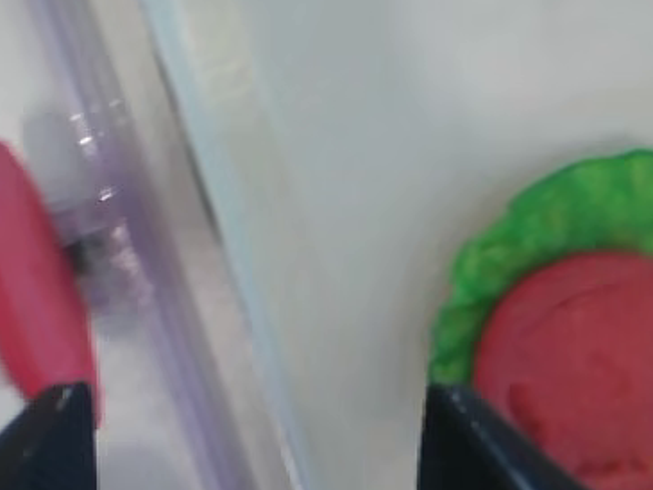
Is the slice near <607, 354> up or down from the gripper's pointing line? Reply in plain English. For pointing at the slice near <607, 354>, the required vertical shift in the end effector's frame is down.
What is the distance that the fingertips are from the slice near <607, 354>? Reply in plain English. From the fingertips, the distance to the slice near <607, 354> comes to 169mm.
